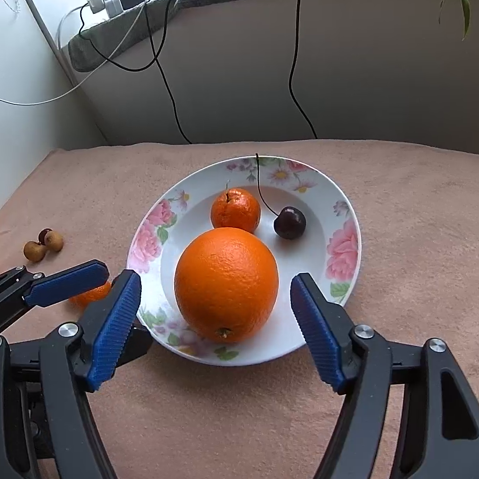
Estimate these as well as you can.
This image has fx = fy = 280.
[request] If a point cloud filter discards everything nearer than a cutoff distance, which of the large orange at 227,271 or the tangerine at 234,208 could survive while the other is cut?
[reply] the tangerine
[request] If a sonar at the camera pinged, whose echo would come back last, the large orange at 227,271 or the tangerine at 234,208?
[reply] the tangerine
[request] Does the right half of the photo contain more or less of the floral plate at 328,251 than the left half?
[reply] more
